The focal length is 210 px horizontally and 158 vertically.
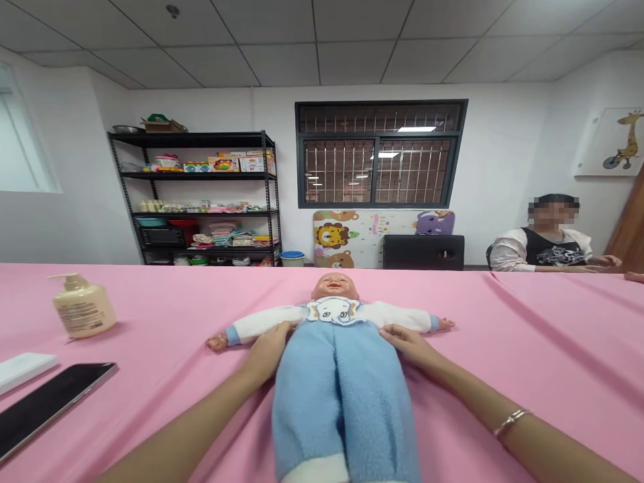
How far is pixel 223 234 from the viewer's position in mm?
2445

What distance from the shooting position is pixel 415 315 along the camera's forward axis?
1.499 ft

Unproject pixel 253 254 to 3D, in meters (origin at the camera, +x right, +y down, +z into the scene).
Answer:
(-0.756, 0.194, 2.383)

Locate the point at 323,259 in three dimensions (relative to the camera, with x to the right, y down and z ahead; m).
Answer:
(0.016, 0.280, 2.448)

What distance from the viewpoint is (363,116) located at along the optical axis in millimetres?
2217

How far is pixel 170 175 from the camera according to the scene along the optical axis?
2294 millimetres

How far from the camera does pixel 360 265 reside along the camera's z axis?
254.2cm

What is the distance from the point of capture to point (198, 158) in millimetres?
2215

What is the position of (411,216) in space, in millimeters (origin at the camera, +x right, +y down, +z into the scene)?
(1032, -380, 2447)

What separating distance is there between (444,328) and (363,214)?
202.4 cm

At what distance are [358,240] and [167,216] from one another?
2164 mm

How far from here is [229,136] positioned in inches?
74.13

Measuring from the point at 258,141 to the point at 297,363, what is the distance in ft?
7.013

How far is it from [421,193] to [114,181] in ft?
10.952

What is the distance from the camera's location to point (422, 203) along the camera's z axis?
8.576 feet

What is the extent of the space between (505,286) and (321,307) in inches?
25.04

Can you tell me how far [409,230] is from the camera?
2.501 meters

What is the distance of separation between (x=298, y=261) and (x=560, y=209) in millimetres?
2084
